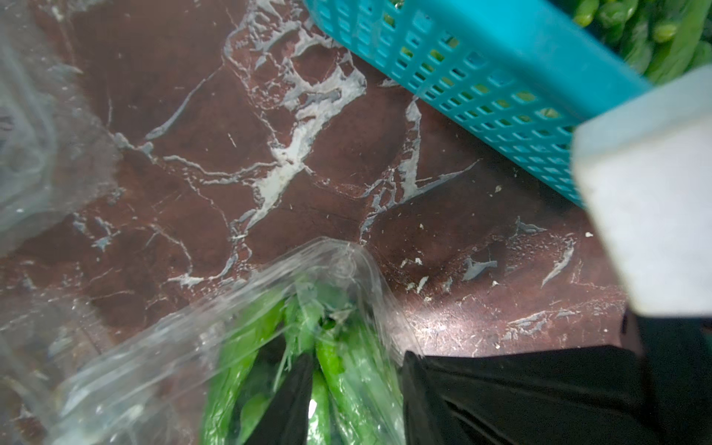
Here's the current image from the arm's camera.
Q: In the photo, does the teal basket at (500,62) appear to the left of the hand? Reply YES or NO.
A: NO.
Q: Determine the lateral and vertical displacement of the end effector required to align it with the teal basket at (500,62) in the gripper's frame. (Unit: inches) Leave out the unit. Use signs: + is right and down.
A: 1.9, -3.7
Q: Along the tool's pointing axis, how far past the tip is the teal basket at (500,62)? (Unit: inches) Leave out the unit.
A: 1.3
